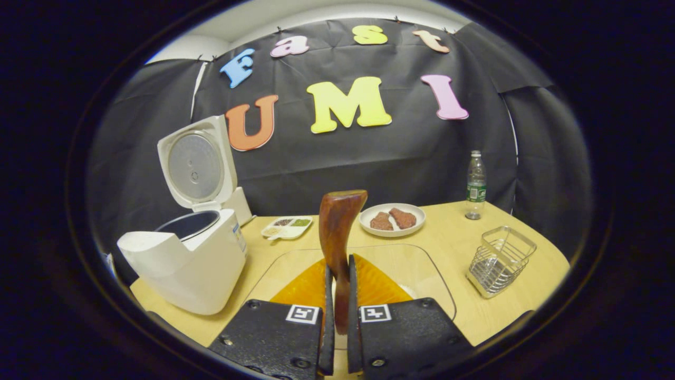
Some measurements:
<question>Find the distance between the plastic bottle at [475, 184] and the camera. Report lengths in cm.</question>
<answer>37.2</answer>
<question>closest to cam between the small divided dish at [287, 227] and the brown wooden spoon at [337, 232]?</question>
<answer>brown wooden spoon</answer>
<question>How much distance separates the camera from the point at [273, 207] in cm?</question>
<answer>77.1</answer>
